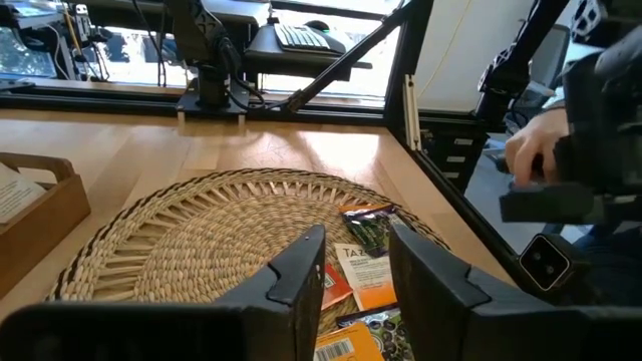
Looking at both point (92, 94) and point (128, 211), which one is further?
point (92, 94)

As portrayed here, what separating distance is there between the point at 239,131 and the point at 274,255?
316 mm

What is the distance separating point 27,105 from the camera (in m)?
0.550

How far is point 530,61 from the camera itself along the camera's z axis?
664 millimetres

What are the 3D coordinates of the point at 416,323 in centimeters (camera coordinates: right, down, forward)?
(2.3, 3.5, 8.1)

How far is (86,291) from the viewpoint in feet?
0.867

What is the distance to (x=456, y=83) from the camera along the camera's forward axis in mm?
3177

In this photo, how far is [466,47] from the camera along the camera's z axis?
300.3 centimetres

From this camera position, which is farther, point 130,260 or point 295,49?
point 295,49

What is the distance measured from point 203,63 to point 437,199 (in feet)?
1.464

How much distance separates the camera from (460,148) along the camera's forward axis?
2.388ft

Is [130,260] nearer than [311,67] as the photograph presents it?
Yes

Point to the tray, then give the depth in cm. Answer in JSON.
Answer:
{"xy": [181, 231], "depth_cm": 33.8}

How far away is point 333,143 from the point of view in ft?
1.906

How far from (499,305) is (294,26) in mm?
1214

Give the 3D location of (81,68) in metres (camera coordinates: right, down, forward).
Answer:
(-1.373, -0.650, 1.823)

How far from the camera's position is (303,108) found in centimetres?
66.0

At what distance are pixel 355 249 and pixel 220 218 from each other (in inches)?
6.07
